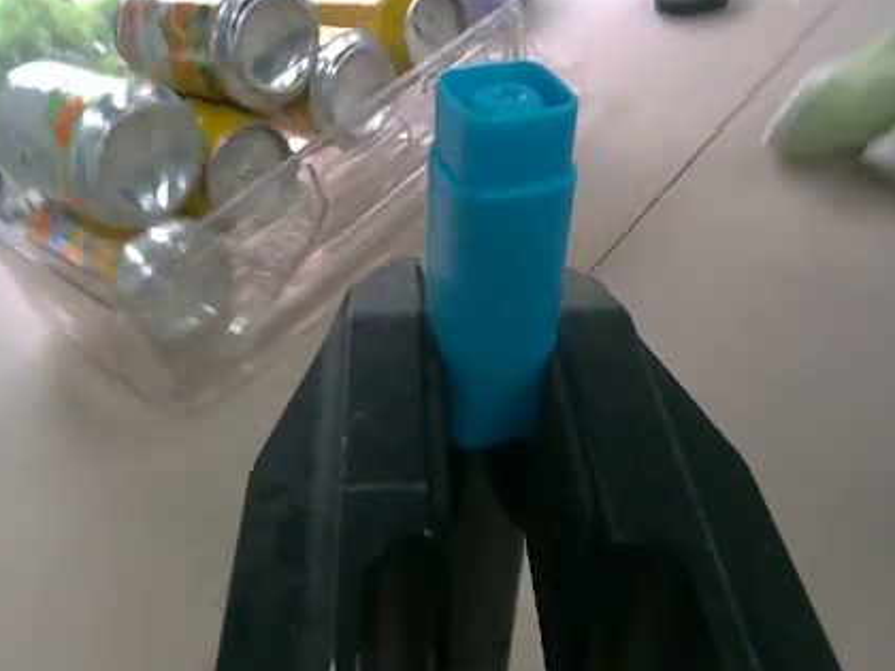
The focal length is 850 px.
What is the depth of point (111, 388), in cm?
39.0
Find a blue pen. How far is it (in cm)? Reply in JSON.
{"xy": [497, 235], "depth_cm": 6.6}
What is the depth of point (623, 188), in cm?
41.1
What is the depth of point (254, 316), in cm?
38.7
